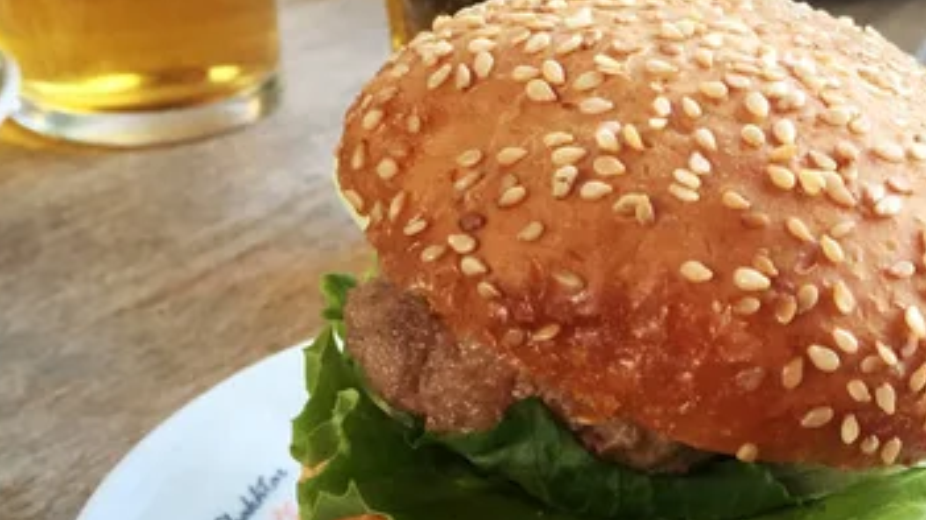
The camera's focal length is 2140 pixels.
What is the depth value of the meat patty @ (x=473, y=381)? -> That's 11.0 in.
Quick check: how far is the hamburger @ (x=666, y=378) from the sesame seed bun @ (x=713, y=223)? -> About 0.8 in.
Looking at this photo, what's the depth of the hamburger @ (x=666, y=378)? -> Close to 10.3 in.
